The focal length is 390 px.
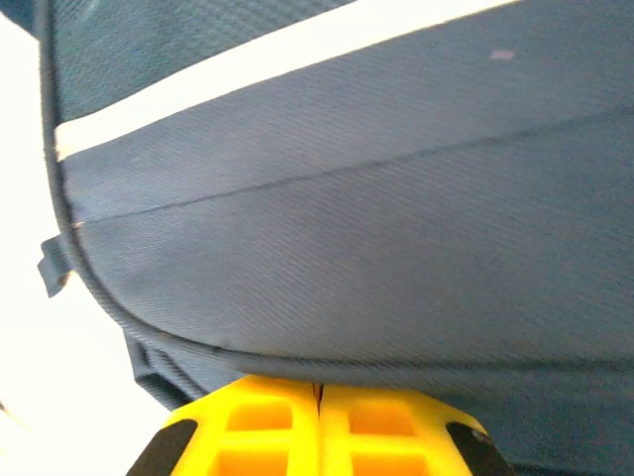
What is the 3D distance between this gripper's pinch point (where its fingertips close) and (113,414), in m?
0.224

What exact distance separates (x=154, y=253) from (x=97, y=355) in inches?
8.03

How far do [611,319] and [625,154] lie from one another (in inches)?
1.04

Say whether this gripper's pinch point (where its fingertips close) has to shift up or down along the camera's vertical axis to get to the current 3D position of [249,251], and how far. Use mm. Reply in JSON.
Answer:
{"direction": "up", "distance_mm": 31}

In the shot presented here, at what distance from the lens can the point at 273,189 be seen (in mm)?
81

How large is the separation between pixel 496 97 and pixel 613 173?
2.2 cm

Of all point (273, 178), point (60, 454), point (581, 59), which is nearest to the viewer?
point (581, 59)

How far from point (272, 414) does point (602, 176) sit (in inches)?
2.73

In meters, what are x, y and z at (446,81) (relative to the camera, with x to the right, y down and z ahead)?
(0.023, -0.028, 0.069)

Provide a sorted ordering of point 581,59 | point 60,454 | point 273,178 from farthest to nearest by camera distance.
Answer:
1. point 60,454
2. point 273,178
3. point 581,59

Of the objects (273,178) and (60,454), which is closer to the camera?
(273,178)

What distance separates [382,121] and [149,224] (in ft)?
0.201

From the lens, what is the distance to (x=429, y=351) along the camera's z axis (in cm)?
7.2

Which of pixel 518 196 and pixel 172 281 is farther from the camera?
pixel 172 281

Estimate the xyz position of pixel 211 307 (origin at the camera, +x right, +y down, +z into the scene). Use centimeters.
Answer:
(-2.4, 1.6, 8.8)

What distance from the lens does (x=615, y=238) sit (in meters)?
0.062

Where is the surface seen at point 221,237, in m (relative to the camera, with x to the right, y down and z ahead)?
(-0.021, 0.000, 0.087)

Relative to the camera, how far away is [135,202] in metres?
0.097

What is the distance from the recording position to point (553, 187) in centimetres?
6.4

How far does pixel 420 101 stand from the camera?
70 mm

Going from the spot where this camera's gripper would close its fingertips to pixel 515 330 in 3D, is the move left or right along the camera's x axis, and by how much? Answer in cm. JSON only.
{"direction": "right", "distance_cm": 3.4}

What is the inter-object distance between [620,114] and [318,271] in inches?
2.22

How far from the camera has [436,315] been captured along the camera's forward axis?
0.071m

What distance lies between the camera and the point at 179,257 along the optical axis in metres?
0.092

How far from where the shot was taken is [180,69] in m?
0.092

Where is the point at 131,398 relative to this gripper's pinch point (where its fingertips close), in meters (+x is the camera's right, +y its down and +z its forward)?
(-0.120, 0.069, 0.155)

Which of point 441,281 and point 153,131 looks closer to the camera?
point 441,281
